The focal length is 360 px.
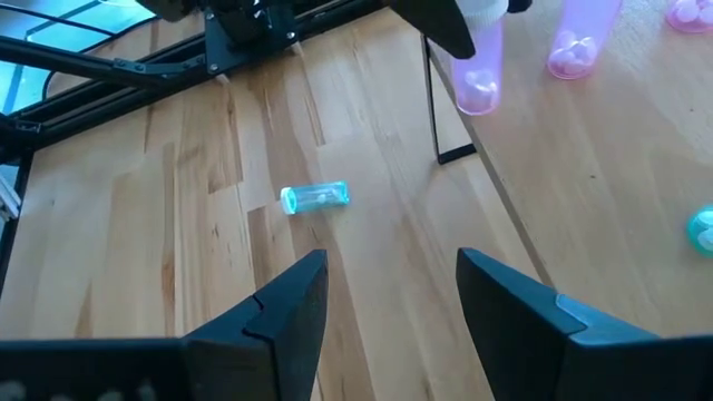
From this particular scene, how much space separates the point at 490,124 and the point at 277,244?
23.7 centimetres

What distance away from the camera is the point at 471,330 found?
0.095m

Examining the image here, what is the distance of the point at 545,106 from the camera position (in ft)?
0.593

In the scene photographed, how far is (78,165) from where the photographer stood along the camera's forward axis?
0.471 meters

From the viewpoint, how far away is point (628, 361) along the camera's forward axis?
0.047 m

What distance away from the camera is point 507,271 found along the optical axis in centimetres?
8.8

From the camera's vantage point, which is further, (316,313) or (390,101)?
(390,101)

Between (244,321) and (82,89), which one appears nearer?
(244,321)

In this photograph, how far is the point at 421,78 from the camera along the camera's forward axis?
1.293 ft

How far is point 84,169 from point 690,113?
23.40 inches

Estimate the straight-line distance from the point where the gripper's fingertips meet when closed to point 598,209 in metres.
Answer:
0.103

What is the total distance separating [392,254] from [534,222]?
0.171 meters

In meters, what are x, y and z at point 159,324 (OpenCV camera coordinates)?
(-0.198, 0.120, 0.347)

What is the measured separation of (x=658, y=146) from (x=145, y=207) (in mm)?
460

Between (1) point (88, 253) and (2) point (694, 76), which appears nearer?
(2) point (694, 76)

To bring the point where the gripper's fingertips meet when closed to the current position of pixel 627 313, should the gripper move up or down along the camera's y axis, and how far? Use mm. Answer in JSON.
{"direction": "down", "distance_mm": 25}

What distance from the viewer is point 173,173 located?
425mm

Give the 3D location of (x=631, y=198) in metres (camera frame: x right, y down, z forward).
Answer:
(0.114, -0.001, 0.153)

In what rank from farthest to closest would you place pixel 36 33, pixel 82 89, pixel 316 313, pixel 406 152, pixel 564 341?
1. pixel 36 33
2. pixel 82 89
3. pixel 406 152
4. pixel 316 313
5. pixel 564 341

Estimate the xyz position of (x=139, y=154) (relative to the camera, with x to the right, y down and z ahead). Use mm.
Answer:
(-283, -59, 452)

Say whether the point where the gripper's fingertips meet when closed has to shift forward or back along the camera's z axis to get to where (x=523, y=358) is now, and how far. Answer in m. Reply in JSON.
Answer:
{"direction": "back", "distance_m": 0.038}

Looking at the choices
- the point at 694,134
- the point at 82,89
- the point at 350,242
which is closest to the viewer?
the point at 694,134

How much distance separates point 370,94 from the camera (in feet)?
1.318

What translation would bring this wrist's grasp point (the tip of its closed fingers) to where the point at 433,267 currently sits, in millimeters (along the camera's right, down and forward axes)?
(48, 38, 195)

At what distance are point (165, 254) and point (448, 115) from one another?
329mm

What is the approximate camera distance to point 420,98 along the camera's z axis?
382 mm

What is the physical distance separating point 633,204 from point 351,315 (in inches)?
8.67
